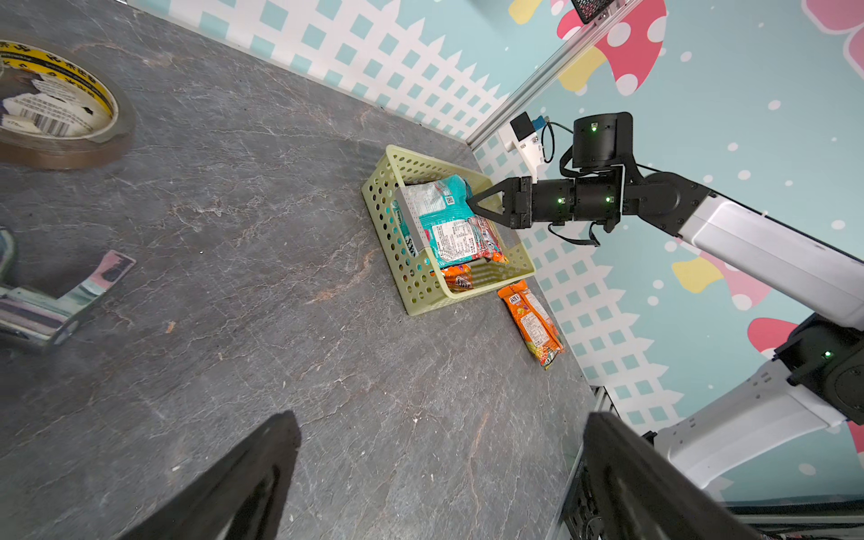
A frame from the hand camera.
### What's the offset between my fingertips and the tape roll, per axis of my own frame?
(A) 26.7 cm to the left, 6.6 cm down, 18.9 cm forward
(B) 26.7 cm to the right, 6.6 cm down, 18.9 cm forward
(C) 26.7 cm to the right, 6.6 cm up, 18.9 cm forward
(D) 26.7 cm to the left, 6.6 cm up, 18.9 cm forward
D

### Do you need to move left to be aligned with the pale yellow-green basket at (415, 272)?
(A) Yes
(B) No
A

### How far off is the pale yellow-green basket from whoever took this picture?
(A) 38.3 cm
(B) 63.5 cm
A

